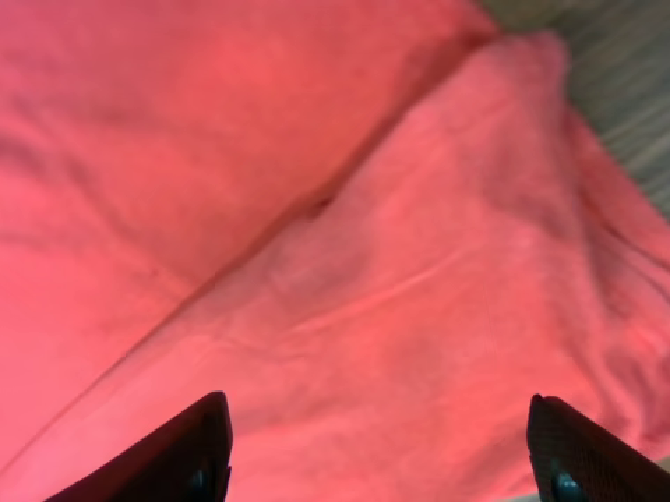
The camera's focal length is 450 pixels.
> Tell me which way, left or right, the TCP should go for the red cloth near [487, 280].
right
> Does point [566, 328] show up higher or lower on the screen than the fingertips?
higher
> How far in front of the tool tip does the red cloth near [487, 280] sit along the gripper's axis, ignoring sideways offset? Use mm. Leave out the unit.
78
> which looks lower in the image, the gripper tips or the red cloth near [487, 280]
the gripper tips
